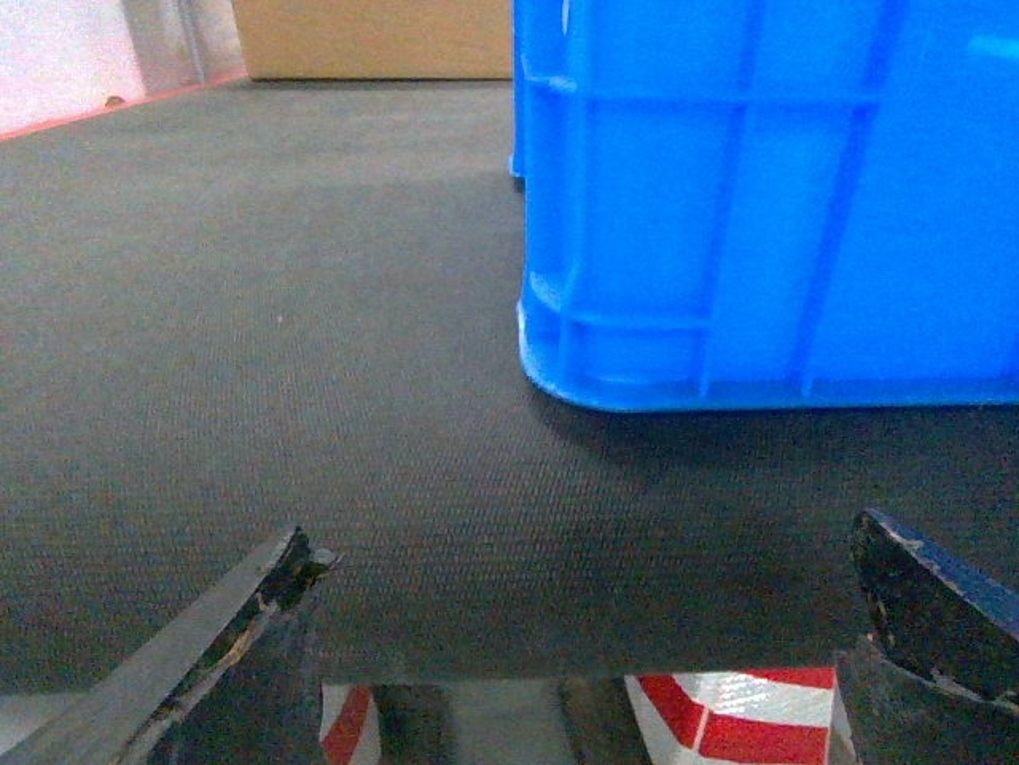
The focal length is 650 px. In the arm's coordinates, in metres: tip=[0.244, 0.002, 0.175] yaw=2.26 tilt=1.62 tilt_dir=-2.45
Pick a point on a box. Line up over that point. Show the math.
Box: pixel (779, 206)
Going straight down, the gripper lands at: (570, 720)
Error right in the picture ≈ 0.058 m
Error up in the picture ≈ 0.091 m
Picture right, in the arm's axes = (cos(yaw), sin(yaw)) = (cos(2.26), sin(2.26)) = (-0.636, 0.772)
Picture up, in the arm's axes = (-sin(yaw), cos(yaw)) = (-0.772, -0.636)
Move = error right · picture right + error up · picture up = 0.058 · (-0.636, 0.772) + 0.091 · (-0.772, -0.636) = (-0.107, -0.013) m
New position = tip + move = (0.244, 0.002) + (-0.107, -0.013) = (0.137, -0.011) m
Length of the move = √((-0.107)² + (-0.013)²) = 0.108 m
Lined up to begin with (within 0.02 m)? 0.108 ≥ 0.02, so no
